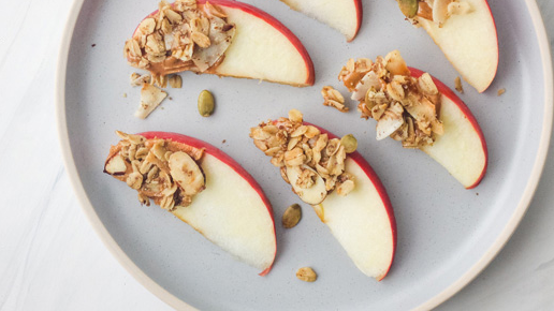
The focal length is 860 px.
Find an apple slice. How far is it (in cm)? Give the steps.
Pixel: (233, 46)
Edges: (134, 31), (310, 59)
Size in the image = √((310 - 134)² + (59 - 31)²) = 178 px
Physical size ≈ 7.1 cm
Depth = focal length × physical size / size in the image = 860 × 7.1 / 178 = 34.3 cm
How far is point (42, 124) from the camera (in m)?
0.363
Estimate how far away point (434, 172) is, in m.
0.338
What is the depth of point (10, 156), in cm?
36.4
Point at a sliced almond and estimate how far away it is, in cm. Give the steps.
Pixel: (186, 173)
Edges: (173, 153), (199, 191)
Size in the image = √((199 - 173)² + (191 - 153)²) = 46 px
Physical size ≈ 1.8 cm
Depth = focal length × physical size / size in the image = 860 × 1.8 / 46 = 33.7 cm
